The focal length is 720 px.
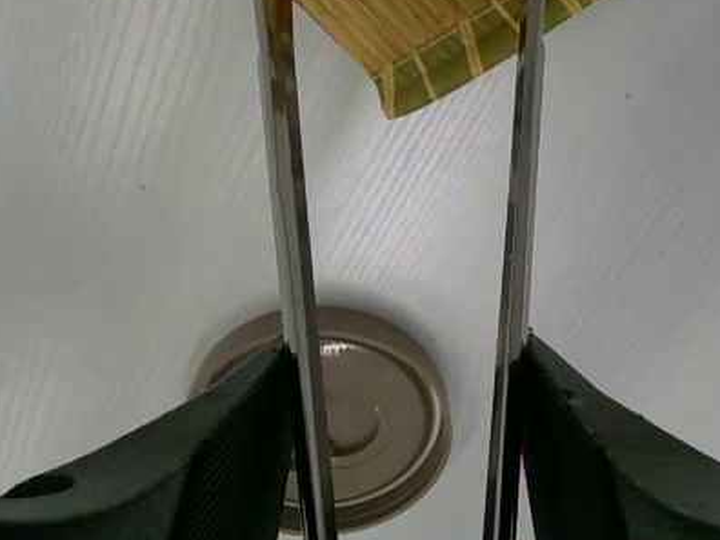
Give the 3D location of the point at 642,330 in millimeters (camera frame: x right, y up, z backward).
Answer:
(126, -27, -308)

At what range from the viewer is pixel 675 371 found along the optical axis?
320 mm

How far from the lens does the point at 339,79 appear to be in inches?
9.94

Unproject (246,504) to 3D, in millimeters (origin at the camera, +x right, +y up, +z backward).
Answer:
(-15, -31, -97)

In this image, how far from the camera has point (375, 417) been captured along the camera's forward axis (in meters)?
0.323

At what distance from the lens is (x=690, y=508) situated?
60 mm

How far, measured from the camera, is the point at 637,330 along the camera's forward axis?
1.011 feet

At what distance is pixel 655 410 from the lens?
0.332m

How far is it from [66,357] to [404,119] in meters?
0.176

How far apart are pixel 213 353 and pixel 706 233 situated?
213 millimetres

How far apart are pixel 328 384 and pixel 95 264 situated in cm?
10.6

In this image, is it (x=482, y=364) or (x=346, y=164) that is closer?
(x=346, y=164)

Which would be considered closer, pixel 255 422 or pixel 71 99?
pixel 255 422

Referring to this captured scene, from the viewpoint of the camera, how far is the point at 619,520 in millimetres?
68

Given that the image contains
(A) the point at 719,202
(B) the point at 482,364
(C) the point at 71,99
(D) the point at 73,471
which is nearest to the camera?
(D) the point at 73,471

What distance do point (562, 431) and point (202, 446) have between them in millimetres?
46

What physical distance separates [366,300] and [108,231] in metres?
0.105

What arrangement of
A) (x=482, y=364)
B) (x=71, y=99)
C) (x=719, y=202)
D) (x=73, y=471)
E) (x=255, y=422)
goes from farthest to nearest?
(x=482, y=364)
(x=719, y=202)
(x=71, y=99)
(x=255, y=422)
(x=73, y=471)

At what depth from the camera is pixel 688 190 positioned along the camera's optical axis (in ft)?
0.898

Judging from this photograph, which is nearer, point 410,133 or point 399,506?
point 410,133

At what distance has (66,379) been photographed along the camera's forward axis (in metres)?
0.319

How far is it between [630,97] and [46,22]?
0.206 metres

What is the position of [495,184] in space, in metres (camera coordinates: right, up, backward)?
(0.053, 0.033, -0.273)
